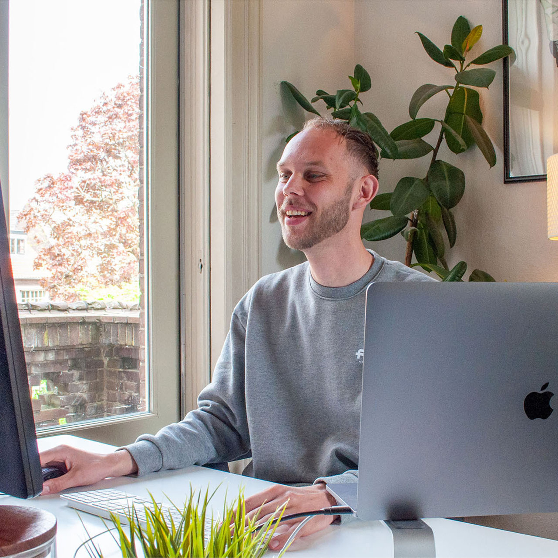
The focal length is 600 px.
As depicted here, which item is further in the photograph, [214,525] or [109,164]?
[109,164]

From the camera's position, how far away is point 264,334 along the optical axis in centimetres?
146

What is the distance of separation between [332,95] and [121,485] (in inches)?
74.9

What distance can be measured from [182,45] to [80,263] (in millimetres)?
866

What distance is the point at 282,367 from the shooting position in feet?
4.64

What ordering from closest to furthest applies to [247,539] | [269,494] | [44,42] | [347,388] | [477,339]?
1. [247,539]
2. [477,339]
3. [269,494]
4. [347,388]
5. [44,42]

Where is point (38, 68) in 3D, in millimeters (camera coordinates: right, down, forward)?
(-672, -589, 1688)

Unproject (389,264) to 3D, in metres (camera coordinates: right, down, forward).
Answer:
(0.27, -0.04, 1.50)

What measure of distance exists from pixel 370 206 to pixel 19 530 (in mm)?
1867

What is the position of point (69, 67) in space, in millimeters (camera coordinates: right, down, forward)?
(-618, -625, 1783)

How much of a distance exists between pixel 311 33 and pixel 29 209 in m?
1.40

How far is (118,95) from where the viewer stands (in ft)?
6.31

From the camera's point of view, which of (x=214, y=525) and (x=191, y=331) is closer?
(x=214, y=525)

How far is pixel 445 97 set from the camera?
245 cm

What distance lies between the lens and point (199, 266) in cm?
206

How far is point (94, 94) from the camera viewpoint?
1.85 metres

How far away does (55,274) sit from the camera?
1.73 meters

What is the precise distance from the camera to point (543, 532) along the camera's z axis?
204cm

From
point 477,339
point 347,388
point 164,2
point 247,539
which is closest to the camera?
point 247,539

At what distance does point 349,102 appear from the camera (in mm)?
2439

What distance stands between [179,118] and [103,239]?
537 millimetres

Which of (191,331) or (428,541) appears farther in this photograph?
(191,331)

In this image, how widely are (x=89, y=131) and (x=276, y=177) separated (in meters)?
0.70
